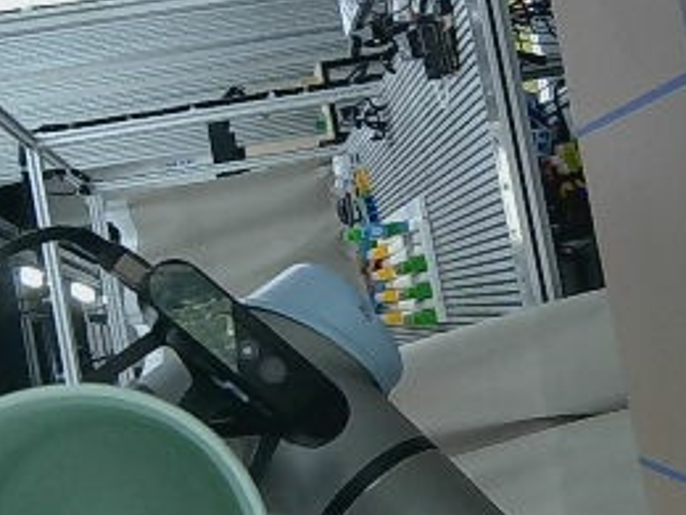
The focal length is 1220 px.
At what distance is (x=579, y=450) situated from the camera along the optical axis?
197.9cm

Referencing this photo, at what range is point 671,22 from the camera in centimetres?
109.5

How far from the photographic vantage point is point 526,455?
1.99 metres

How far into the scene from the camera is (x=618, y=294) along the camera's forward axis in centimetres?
141.7

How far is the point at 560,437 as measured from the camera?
1.98 metres

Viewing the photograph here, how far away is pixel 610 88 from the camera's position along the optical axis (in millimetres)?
1300

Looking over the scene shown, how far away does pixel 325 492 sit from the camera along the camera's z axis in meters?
0.52

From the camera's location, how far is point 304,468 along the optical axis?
0.52 m
